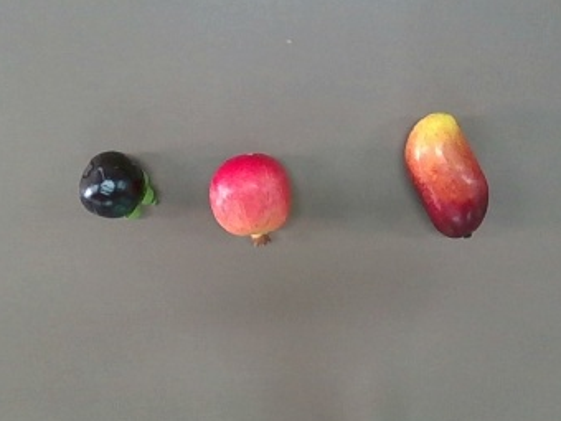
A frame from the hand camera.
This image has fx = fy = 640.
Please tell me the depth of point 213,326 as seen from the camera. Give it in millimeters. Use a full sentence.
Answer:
From the viewpoint of this photo, point 213,326 is 691 millimeters away.
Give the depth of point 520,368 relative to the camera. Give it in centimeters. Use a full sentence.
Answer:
From the viewpoint of this photo, point 520,368 is 68.9 centimeters away.
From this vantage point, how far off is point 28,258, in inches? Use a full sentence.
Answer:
Measured from the camera, point 28,258 is 26.7 inches away.
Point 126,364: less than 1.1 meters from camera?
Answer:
yep
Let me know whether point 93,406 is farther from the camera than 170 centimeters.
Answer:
nope
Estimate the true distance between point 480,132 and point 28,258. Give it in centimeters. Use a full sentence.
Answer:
The Euclidean distance from point 480,132 to point 28,258 measures 47.7 centimeters.
